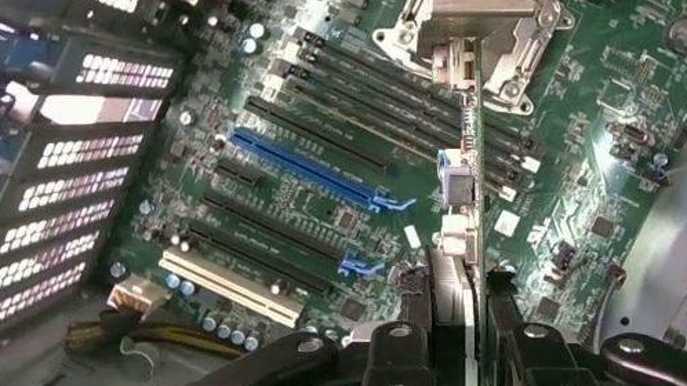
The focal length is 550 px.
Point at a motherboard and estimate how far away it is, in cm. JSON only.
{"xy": [284, 207], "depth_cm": 31.7}
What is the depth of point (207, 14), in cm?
30.9
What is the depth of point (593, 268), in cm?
32.2
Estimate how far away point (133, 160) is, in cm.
30.3
